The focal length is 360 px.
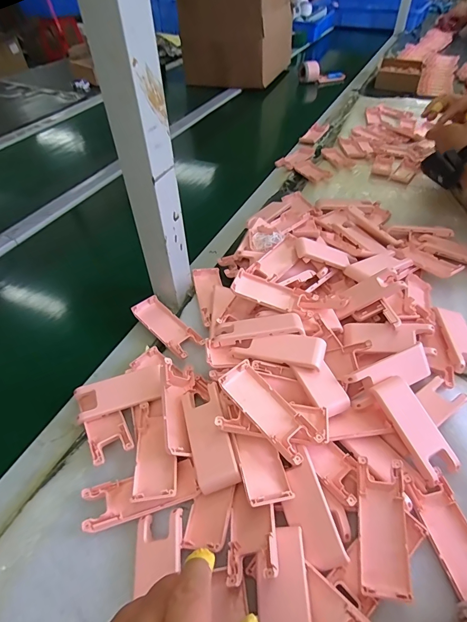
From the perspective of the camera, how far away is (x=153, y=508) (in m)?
0.316

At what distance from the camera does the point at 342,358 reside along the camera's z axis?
39.9 centimetres

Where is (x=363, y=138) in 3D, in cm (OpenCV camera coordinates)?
(30.9, -40.4, 87.6)

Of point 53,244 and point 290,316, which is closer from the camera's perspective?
point 290,316

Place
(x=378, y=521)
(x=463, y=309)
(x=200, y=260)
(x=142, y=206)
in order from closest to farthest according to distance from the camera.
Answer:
1. (x=378, y=521)
2. (x=142, y=206)
3. (x=463, y=309)
4. (x=200, y=260)

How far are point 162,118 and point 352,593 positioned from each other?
443 millimetres

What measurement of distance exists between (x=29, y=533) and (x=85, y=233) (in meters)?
1.183

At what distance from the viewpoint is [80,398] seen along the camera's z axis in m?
0.392

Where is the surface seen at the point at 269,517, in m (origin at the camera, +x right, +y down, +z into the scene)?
(0.030, 0.170, 0.287)

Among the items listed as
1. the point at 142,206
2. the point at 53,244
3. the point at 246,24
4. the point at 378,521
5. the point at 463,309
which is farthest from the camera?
the point at 53,244

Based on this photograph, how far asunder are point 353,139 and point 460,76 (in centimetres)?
66.6

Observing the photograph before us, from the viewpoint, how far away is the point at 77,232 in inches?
51.75

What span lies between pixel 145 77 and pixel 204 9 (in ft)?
3.316

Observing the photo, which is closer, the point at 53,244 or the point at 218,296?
the point at 218,296

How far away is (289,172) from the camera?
788 mm

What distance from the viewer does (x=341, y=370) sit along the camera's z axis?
39.4 centimetres

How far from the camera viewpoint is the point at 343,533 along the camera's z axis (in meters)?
0.296

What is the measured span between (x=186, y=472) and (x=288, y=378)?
0.138m

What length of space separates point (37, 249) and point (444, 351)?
125.3 cm

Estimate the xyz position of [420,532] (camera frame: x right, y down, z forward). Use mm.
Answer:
(159, 188, 293)

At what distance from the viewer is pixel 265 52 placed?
3.751 ft

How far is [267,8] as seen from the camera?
1131 mm

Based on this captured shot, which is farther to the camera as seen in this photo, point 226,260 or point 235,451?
point 226,260
